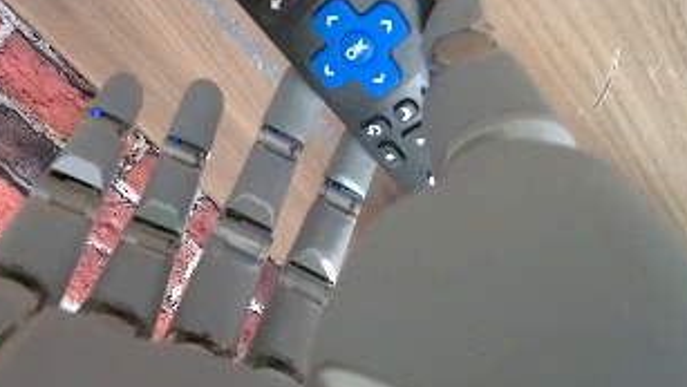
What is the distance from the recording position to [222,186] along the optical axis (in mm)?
585

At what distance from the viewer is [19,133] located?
0.493 metres

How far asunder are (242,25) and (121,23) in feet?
0.459

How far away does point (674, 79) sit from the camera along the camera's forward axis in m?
0.279

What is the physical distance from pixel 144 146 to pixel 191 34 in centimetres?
22.5

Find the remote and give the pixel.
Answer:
(336,25)

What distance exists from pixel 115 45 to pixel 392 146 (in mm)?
409

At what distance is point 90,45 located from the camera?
47.9 cm

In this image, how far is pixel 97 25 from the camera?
1.470 feet

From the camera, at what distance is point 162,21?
404mm

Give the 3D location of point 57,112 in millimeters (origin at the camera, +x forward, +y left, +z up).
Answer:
(525, 327, 86)

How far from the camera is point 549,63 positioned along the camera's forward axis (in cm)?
29.9

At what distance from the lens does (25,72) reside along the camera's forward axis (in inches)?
20.13

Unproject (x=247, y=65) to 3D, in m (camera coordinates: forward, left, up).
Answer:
(0.402, 0.080, 0.096)
